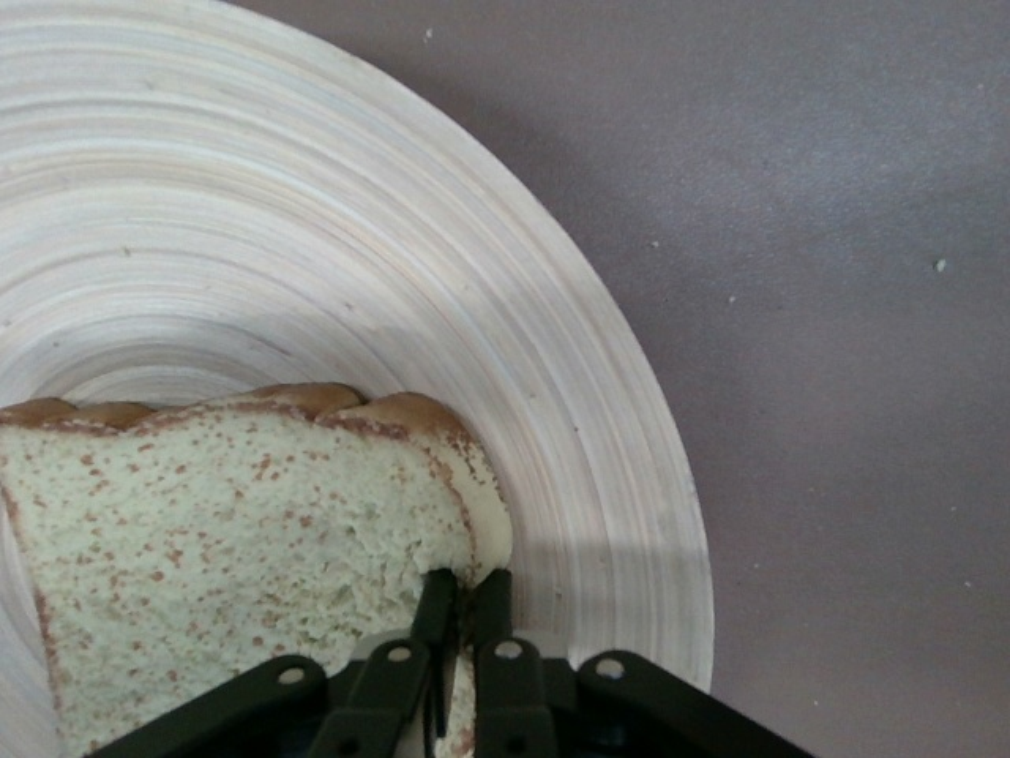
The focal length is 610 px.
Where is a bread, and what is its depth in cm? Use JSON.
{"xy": [201, 540], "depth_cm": 14.3}
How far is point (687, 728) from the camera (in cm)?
9.3
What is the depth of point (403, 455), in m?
0.137
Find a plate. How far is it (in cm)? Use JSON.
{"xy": [237, 212], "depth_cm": 14.8}
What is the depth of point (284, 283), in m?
0.154
